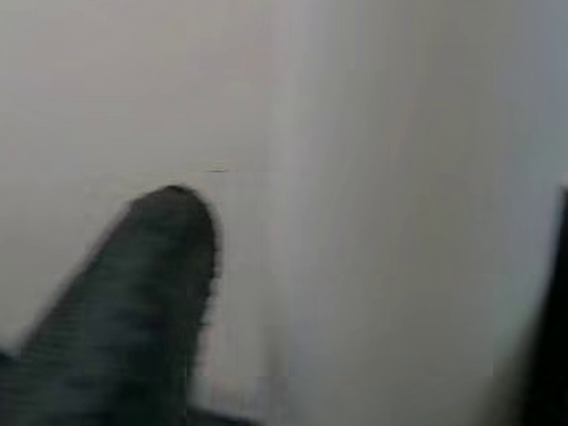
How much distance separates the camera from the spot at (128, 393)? ~2.4 in
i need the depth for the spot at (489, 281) ~2.6 in
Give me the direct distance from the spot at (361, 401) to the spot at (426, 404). ~0.3 in
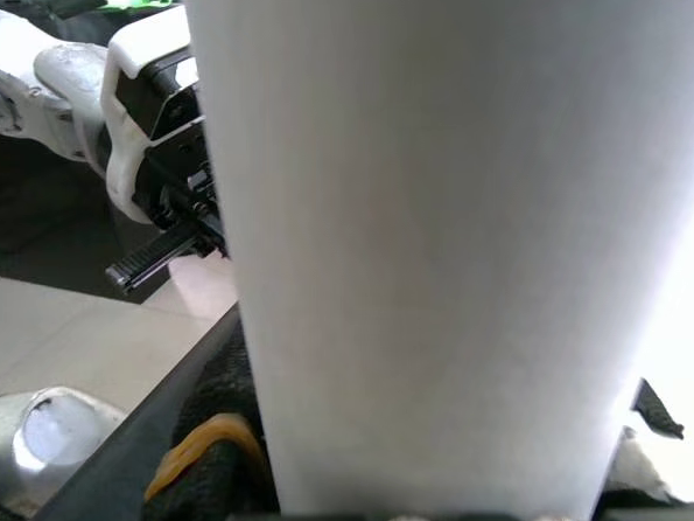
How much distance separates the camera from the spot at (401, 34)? ~1.6 in
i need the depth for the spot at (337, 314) ~2.1 in
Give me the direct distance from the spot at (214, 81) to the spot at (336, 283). ~1.0 in
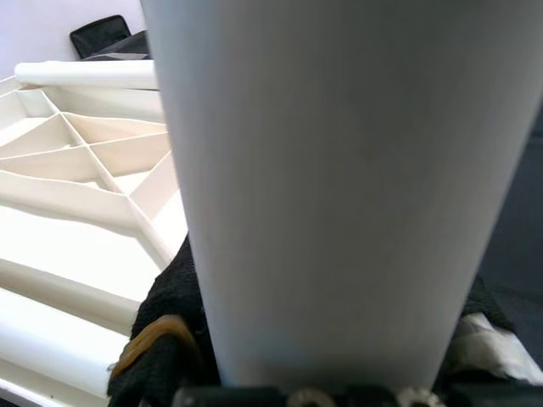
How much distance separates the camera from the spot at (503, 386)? ~2.2 in
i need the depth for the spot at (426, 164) ~1.8 in
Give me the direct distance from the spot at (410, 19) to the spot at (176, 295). ~2.2 in
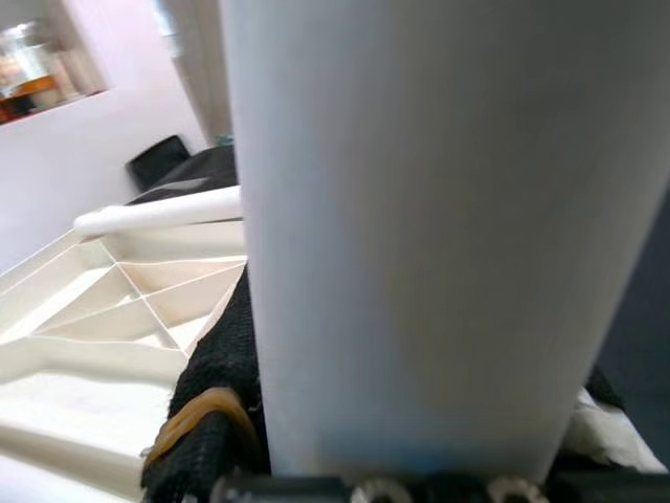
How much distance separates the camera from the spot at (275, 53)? ~1.8 in
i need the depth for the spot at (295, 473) ~2.9 in
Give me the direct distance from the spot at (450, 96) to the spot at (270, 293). ~1.4 in
